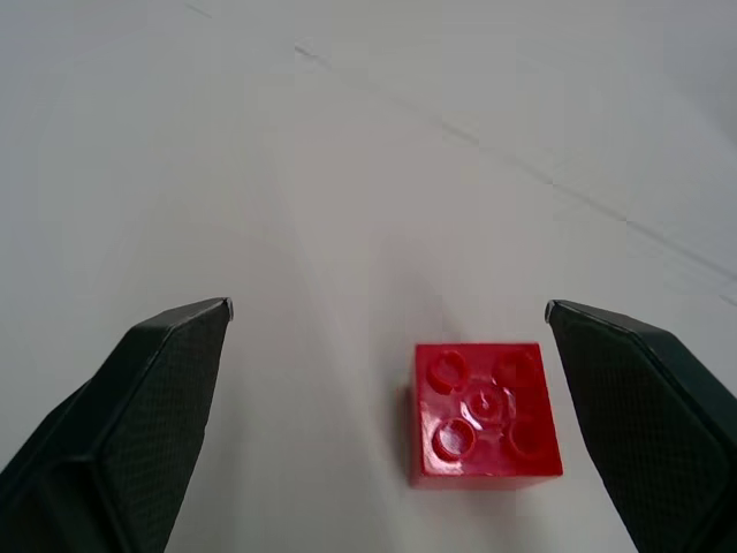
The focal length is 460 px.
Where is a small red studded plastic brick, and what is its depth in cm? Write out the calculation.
Position in the image: (486, 415)
Edges: (413, 415), (552, 415)
Size in pixels = 552 - 413 = 139 px
True size ≈ 3.2 cm
Distance from the camera = focal length * true size / size in pixels = 460 * 3.2 / 139 = 10.6 cm
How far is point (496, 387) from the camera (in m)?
0.111
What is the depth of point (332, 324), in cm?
15.2
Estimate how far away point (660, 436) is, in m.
0.064
